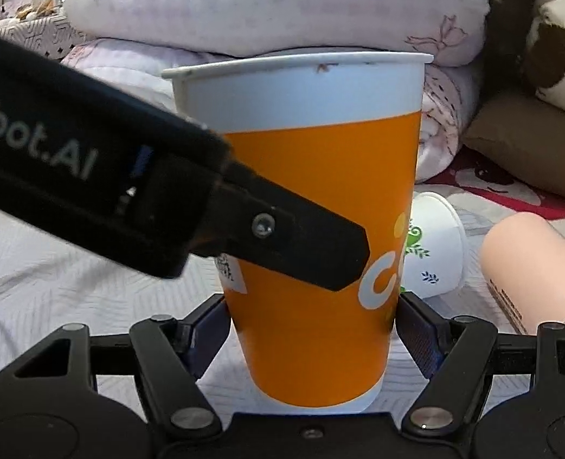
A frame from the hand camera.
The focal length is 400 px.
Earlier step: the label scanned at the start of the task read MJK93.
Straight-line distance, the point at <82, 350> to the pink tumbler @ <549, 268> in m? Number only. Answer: 0.223
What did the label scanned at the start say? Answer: The scanned label read MJK93.
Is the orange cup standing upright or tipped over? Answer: Upright
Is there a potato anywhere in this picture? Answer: No, there isn't.
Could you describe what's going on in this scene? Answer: A black gripper is around an orange and white cup over a pale cloth surface. Behind it are a white cup with a green design and a pinkish rounded object. Patterned and brown cushions or bedding fill the background.
